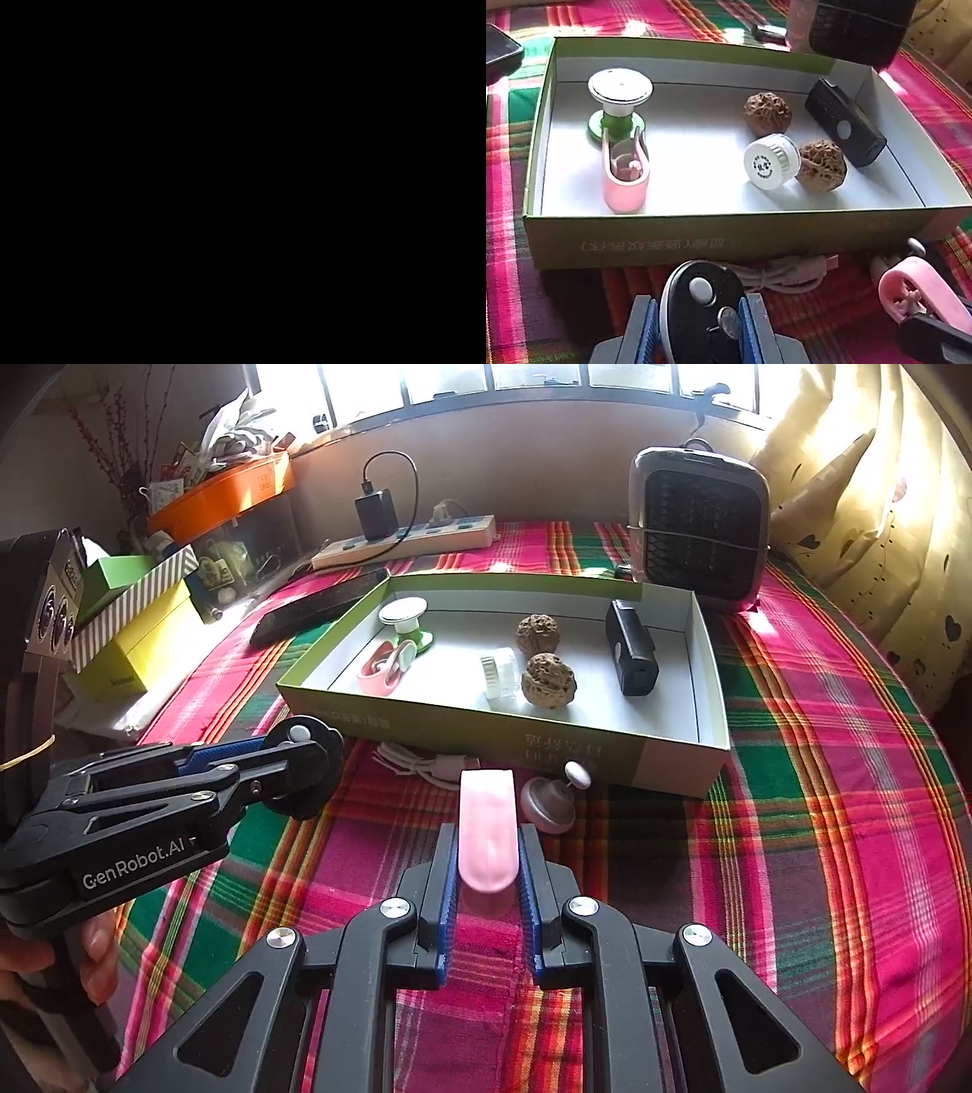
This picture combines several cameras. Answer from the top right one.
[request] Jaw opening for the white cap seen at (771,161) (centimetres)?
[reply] 3.0
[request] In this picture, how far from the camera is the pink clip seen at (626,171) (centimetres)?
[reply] 18.8
